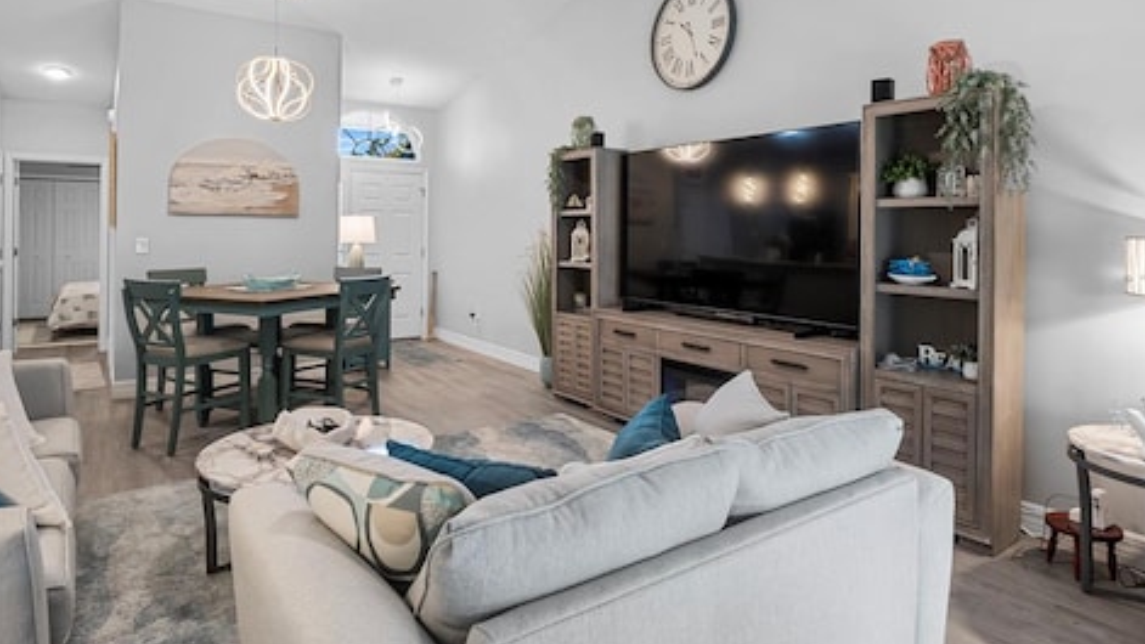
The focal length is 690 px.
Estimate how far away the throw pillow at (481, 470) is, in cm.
139.7
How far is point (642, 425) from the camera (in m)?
1.824
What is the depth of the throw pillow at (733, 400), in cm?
198.3
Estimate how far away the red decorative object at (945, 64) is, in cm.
305.5
